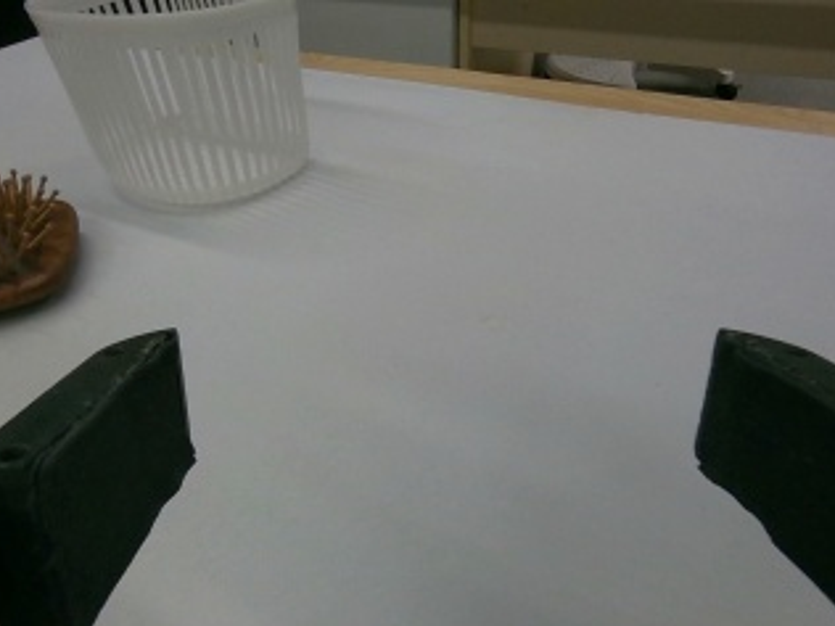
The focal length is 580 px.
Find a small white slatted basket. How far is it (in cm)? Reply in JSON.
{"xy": [178, 69], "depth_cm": 25.3}
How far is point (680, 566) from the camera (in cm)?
14.4
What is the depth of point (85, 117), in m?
0.287
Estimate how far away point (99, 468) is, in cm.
6.7
